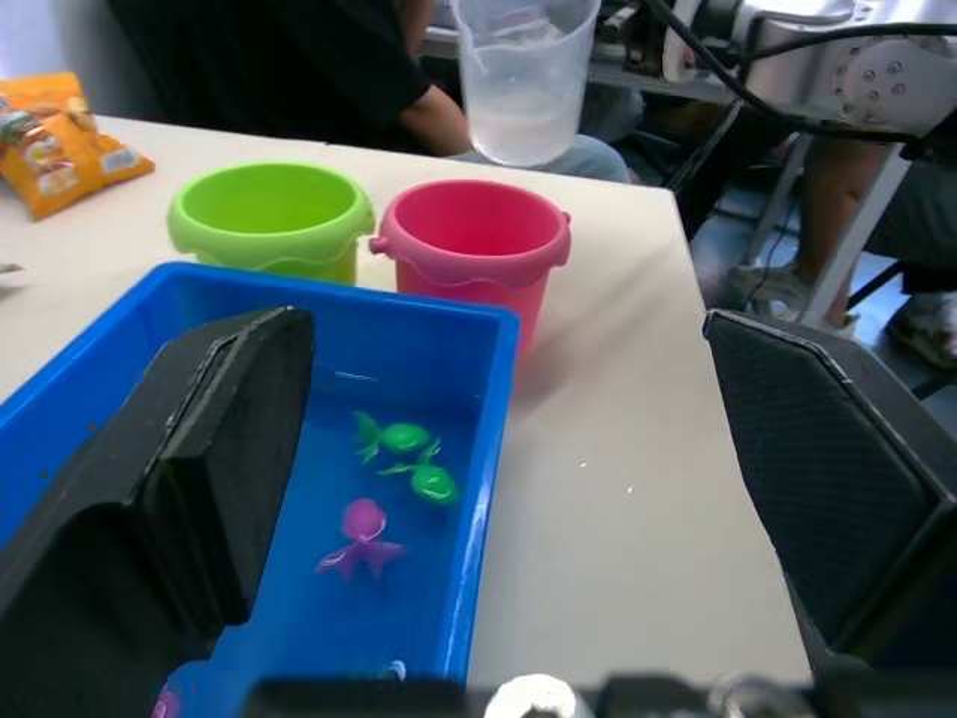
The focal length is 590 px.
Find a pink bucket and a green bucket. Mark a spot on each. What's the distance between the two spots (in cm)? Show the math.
Pink bucket: at (467, 240), depth ≈ 41.5 cm
Green bucket: at (234, 202), depth ≈ 38.7 cm
Gap in the image plane ≈ 15.5 cm
Depth gap = 41.5 − 38.7 = 2.8 cm
Straight-line distance = √(gap in the image plane² + depth gap²) = √(15.5² + 2.8²) = 15.8 cm
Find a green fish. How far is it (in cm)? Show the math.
Position in the image: (399, 437)
Edge pixels: (356, 437), (427, 432)
Size in pixels = √((427 − 356)² + (437 − 432)²) = 71 px
Real size ≈ 3.8 cm
Distance from the camera = focal length × real size ÷ size in pixels = 590 × 3.8 ÷ 71 = 31.6 cm
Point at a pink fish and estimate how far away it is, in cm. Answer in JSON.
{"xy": [364, 522], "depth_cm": 26.0}
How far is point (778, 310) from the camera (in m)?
1.517
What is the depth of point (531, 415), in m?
0.359
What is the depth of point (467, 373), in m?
0.311
